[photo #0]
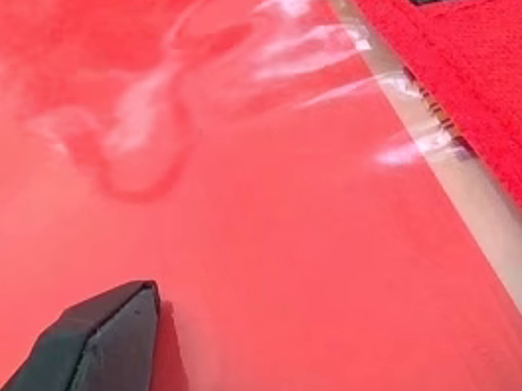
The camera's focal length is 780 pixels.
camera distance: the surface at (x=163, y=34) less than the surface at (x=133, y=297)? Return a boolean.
False
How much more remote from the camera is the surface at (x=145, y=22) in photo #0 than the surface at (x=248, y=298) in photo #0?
3.7 centimeters.
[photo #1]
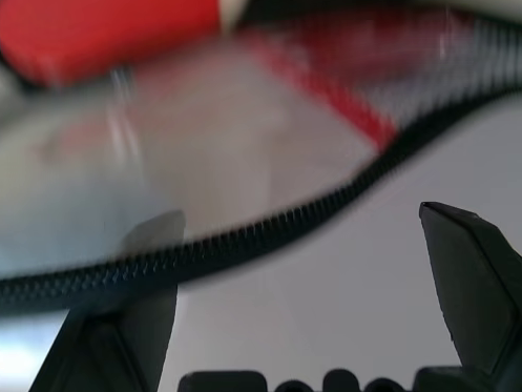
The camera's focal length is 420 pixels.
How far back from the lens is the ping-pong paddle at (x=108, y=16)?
28.2 centimeters.
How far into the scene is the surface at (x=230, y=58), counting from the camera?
25.0 centimeters.
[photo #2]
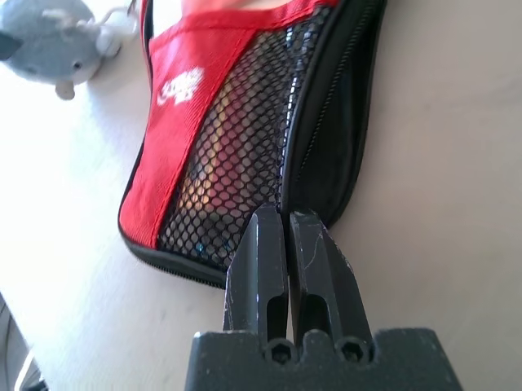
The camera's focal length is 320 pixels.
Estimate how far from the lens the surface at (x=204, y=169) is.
12.6 centimeters.
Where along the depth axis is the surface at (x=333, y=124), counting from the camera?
12.8 centimeters.
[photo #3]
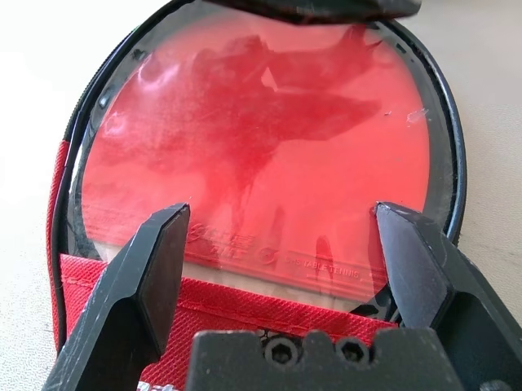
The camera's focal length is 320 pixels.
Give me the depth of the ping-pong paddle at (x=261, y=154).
15.2 centimeters.
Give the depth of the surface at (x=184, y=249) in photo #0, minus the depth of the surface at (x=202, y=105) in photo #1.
-10.0 centimeters.
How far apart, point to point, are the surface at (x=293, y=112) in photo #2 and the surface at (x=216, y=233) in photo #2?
5.3 centimeters.
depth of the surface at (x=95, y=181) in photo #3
14.4 centimeters.
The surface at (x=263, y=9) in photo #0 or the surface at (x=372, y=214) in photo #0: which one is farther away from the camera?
The surface at (x=263, y=9) in photo #0.
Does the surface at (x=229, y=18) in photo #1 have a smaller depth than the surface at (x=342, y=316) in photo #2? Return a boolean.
False
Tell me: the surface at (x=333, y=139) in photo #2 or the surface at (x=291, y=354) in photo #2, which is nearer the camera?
The surface at (x=291, y=354) in photo #2.
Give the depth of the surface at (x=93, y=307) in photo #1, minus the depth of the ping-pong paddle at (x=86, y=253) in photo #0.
-5.5 centimeters.
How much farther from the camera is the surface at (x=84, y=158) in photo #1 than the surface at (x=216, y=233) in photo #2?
11.1 centimeters.
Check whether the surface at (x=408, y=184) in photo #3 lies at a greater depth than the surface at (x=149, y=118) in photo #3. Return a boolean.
False
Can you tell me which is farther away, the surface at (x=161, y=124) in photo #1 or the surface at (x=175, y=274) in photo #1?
The surface at (x=161, y=124) in photo #1.
